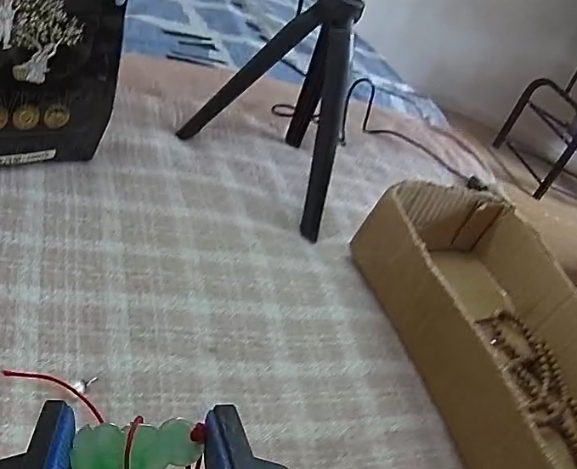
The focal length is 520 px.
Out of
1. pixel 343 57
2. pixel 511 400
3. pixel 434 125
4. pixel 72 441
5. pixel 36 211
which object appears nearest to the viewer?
pixel 72 441

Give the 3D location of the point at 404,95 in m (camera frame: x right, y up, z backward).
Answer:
(0.200, 0.227, -0.836)

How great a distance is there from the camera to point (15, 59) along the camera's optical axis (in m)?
0.267

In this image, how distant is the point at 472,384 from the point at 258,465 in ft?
0.734

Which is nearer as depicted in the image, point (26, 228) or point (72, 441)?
point (72, 441)

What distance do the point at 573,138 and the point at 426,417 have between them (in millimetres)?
1784

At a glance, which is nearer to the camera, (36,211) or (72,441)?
(72,441)

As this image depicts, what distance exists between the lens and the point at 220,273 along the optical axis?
1.035ft

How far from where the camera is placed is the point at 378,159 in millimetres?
542

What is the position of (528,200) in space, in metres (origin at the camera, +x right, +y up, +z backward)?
(0.884, 0.138, -1.765)

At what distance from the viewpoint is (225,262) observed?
32.5cm

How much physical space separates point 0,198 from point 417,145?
18.92 inches

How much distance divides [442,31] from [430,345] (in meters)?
1.864

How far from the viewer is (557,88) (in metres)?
1.751

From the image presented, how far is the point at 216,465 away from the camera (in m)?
0.096

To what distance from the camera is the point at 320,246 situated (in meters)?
0.385

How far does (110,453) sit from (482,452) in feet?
0.805

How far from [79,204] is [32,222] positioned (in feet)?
0.118

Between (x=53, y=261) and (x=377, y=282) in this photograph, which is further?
(x=377, y=282)

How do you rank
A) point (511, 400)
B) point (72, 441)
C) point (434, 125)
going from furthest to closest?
point (434, 125) > point (511, 400) > point (72, 441)

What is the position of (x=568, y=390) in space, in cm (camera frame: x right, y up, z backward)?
(24.2, -11.6, -37.9)

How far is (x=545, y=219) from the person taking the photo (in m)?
1.719

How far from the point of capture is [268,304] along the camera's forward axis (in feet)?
1.033
